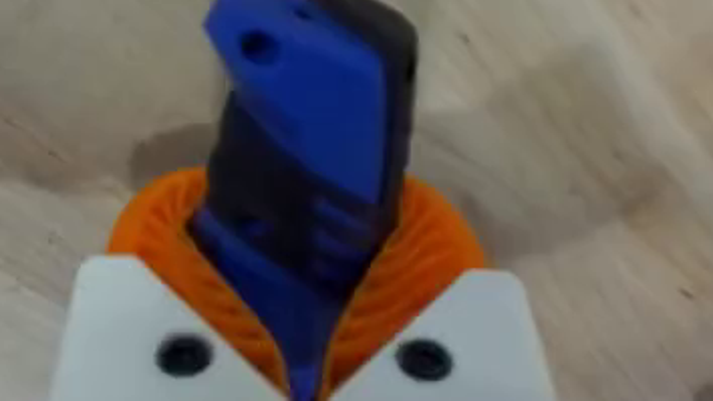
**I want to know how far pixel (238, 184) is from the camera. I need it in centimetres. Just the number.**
17.3

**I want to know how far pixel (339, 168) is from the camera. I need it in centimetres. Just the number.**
17.0

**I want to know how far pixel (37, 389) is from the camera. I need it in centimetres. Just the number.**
26.0

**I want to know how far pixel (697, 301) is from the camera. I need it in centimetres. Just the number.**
32.0

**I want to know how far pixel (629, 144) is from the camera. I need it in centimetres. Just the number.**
26.5

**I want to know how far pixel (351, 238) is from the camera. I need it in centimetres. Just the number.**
17.4

